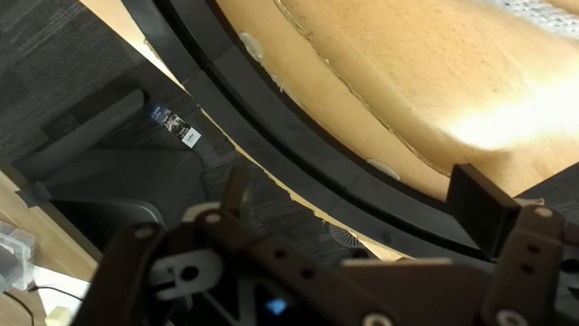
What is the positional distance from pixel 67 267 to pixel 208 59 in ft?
2.863

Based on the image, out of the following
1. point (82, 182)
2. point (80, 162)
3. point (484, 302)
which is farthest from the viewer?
point (80, 162)

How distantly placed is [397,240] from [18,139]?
2021 mm

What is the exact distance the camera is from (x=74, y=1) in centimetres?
134.3

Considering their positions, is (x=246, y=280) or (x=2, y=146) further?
(x=2, y=146)

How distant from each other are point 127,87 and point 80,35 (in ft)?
0.815

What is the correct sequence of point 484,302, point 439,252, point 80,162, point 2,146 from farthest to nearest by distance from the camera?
1. point 2,146
2. point 80,162
3. point 439,252
4. point 484,302

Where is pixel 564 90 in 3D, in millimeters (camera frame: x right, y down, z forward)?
(251, -66, 328)

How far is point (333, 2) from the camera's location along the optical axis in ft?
1.083

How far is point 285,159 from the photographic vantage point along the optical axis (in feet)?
1.097

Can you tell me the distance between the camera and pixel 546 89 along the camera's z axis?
331mm

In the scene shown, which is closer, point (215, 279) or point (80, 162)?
point (215, 279)

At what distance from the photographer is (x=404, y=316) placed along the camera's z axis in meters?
0.076

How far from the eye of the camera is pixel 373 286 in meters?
0.075

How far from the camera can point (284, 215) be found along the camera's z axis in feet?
5.555

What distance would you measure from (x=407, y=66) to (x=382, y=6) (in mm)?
60

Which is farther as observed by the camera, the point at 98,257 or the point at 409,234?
the point at 98,257

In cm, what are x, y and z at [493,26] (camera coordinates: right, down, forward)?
(17.9, -11.9, 31.5)

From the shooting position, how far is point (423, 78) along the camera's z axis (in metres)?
0.348

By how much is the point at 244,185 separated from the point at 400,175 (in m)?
0.240

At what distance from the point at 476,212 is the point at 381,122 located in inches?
7.51

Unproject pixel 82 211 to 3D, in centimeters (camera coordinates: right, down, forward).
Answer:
(-69.6, 16.2, 122.2)

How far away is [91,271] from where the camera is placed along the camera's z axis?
91.6 centimetres
